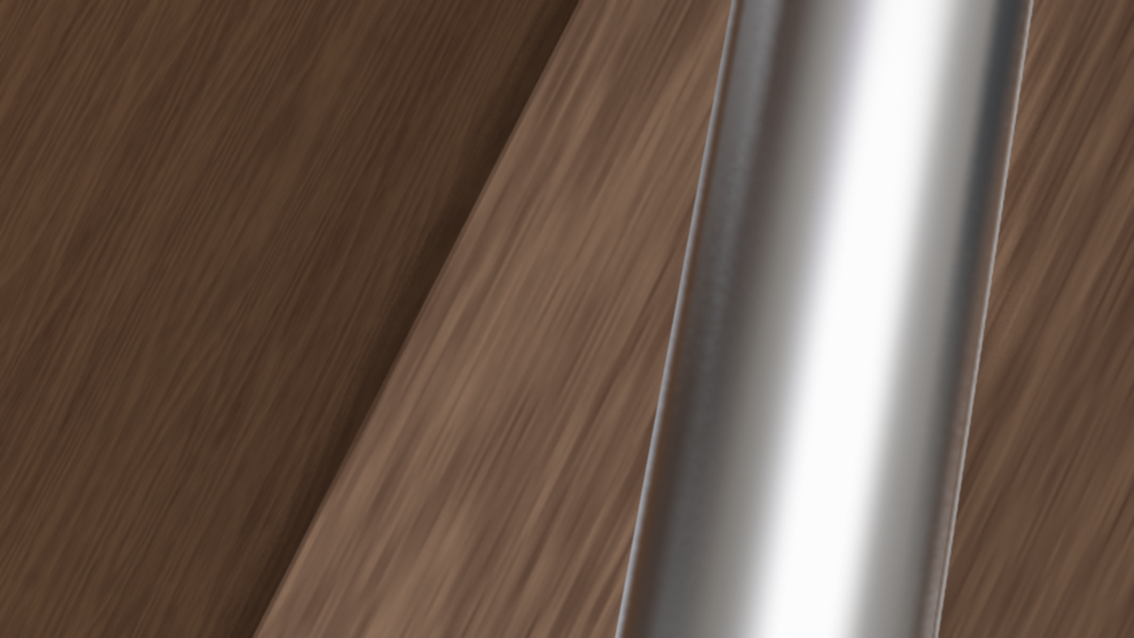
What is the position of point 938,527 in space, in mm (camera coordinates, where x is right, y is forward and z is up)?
(78, 595, -44)

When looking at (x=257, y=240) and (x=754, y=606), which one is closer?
(x=754, y=606)

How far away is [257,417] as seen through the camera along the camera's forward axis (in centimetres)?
181.9

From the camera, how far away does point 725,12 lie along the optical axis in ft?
3.613

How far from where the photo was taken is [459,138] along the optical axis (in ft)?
6.058

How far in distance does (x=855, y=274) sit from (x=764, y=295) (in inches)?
0.78

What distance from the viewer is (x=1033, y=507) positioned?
1.076 metres

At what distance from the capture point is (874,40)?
0.609 m

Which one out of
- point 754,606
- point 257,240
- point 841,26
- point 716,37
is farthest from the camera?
point 257,240

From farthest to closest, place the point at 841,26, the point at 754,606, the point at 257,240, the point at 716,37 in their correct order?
1. the point at 257,240
2. the point at 716,37
3. the point at 841,26
4. the point at 754,606

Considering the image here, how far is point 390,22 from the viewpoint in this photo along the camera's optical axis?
1857 mm

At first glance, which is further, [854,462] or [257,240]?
[257,240]

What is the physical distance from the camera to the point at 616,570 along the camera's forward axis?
1.070 metres

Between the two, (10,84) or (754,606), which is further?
(10,84)

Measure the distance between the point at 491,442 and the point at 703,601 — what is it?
19.73 inches

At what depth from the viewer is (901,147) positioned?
60.2 centimetres

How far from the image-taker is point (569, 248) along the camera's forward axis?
108.7 cm

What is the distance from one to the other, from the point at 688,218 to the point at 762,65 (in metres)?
0.471

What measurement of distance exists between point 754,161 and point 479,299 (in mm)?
480

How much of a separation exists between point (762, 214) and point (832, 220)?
16 mm

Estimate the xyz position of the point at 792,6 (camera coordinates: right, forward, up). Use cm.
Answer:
(4.9, 61.8, 6.9)

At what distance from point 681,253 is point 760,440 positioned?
0.505 metres

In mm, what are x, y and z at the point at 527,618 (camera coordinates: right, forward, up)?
(-15, 1067, -114)
